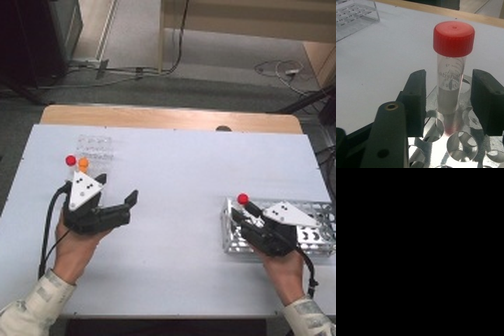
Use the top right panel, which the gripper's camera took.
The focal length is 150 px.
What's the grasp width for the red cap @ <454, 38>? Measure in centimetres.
2.0 centimetres

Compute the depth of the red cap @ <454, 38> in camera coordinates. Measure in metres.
0.071 metres

